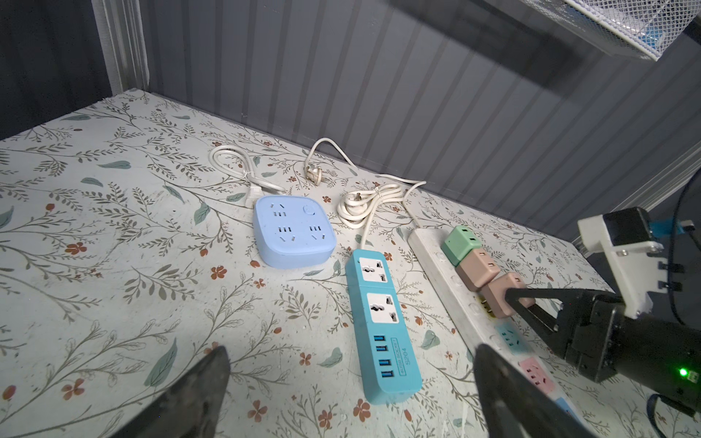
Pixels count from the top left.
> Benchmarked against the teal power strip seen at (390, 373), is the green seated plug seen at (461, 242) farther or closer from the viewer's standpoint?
farther
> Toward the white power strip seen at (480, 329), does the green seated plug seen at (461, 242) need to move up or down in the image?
down
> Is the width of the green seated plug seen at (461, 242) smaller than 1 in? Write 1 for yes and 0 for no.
0
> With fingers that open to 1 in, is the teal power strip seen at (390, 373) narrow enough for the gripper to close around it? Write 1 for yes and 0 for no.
0
